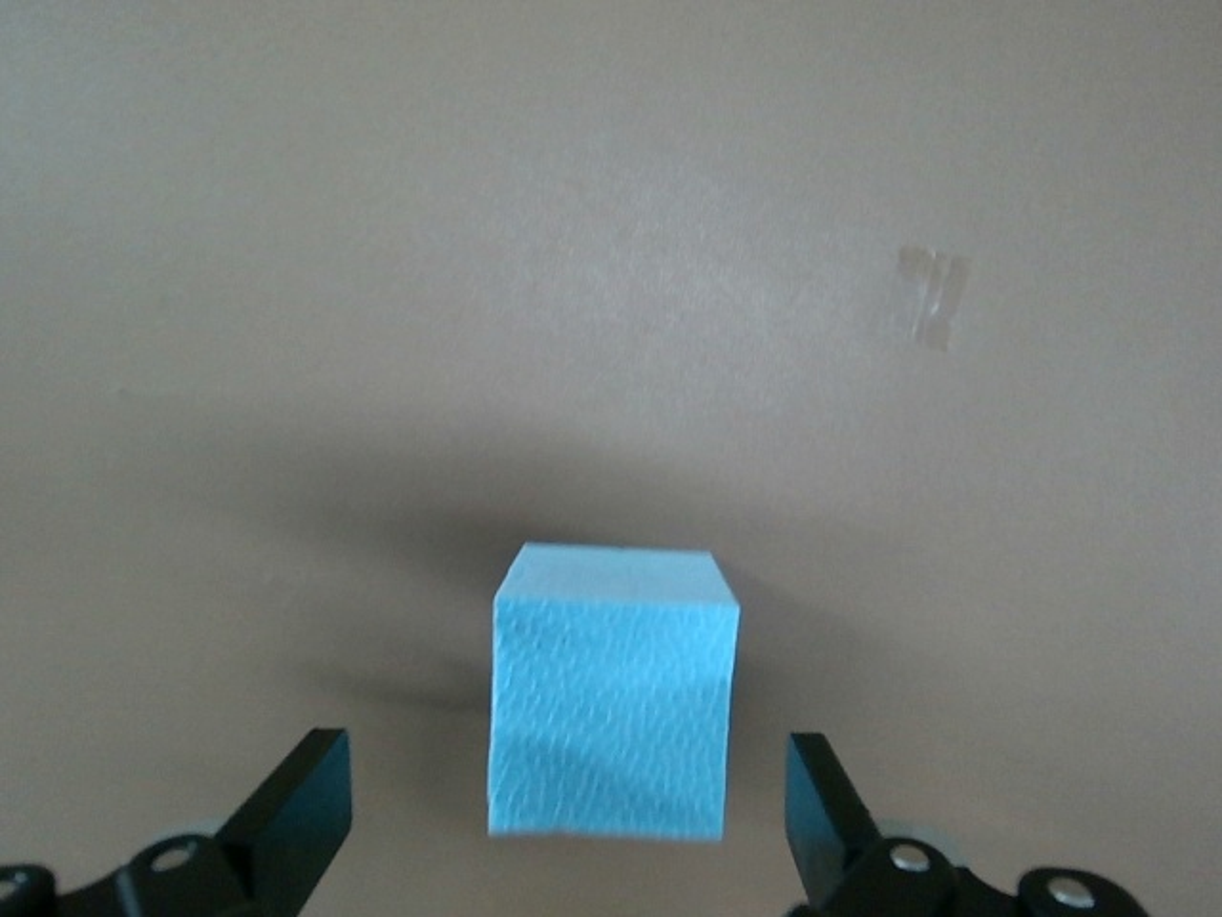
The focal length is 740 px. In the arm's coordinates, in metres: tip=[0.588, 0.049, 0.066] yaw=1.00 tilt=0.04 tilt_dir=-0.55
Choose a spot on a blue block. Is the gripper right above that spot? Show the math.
Blue block: pixel (613, 639)
Where the gripper would land: (571, 735)
Offset right in the image: about 0.011 m
Offset up in the image: about 0.022 m
Image right, in the arm's axes = (cos(yaw), sin(yaw)) = (cos(1.00), sin(1.00)) = (0.540, 0.841)
Image up, in the arm's axes = (-sin(yaw), cos(yaw)) = (-0.841, 0.540)
Move = offset right * image right + offset up * image up = 0.011 * (0.540, 0.841) + 0.022 * (-0.841, 0.540) = (-0.013, 0.021) m
Goal = tip + move = (0.588, 0.049) + (-0.013, 0.021) = (0.575, 0.070) m
Distance to move = sqrt((-0.013)^2 + 0.021^2) = 0.025 m
Lined up (within 0.02 m)? 0.025 >= 0.02, so no
